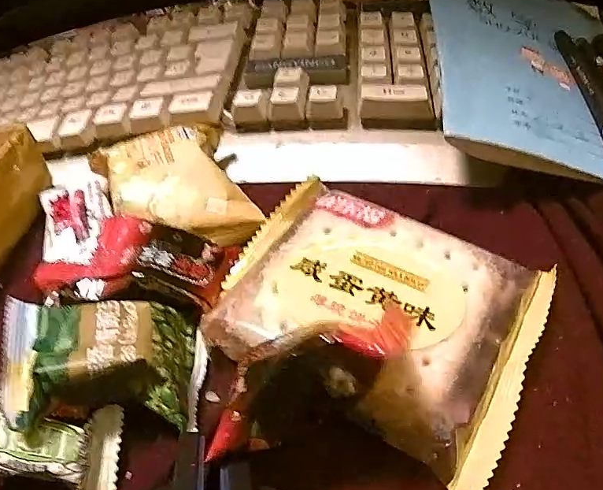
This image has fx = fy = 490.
**Question:** Length of the straight line joining the point at column 436, row 389 and the point at column 307, row 374 in cm? Number only.
**Answer:** 4

**Question:** Tell me if the point at column 586, row 298 is nearer to the camera than 31 centimeters. Answer yes or no.
**Answer:** yes

**Question:** How far is the point at column 25, row 413 from where the picture was taken in cm? Number only.
**Answer:** 11

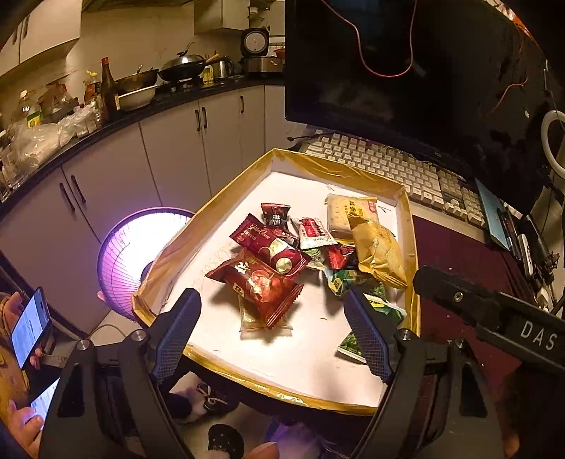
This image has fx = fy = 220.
**Question:** Length of the straight line joining the point at column 117, row 250 and the point at column 260, row 97 in cm? Number only.
**Answer:** 147

**Question:** Tell me if the point at column 196, row 329 is nearer to the camera than 10 centimeters. Answer yes or no.
**Answer:** no

**Question:** How far is the point at column 260, row 97 from where the picture was taken in cm? Number only.
**Answer:** 143

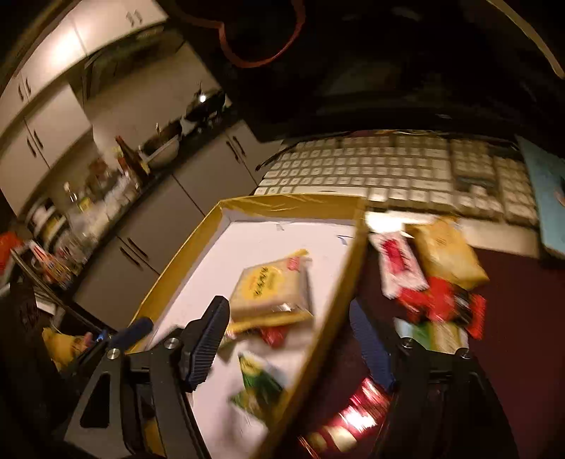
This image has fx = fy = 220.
**Question:** Length of the straight line joining the point at column 275, row 354 and the point at column 275, row 255 in cm? Number only.
**Answer:** 12

**Question:** Tell me if the point at column 275, row 354 is nearer to the camera than 8 centimeters. Answer yes or no.
**Answer:** no

**Question:** How far is the point at column 275, row 255 from where the picture was taken in cm? Number only.
**Answer:** 25

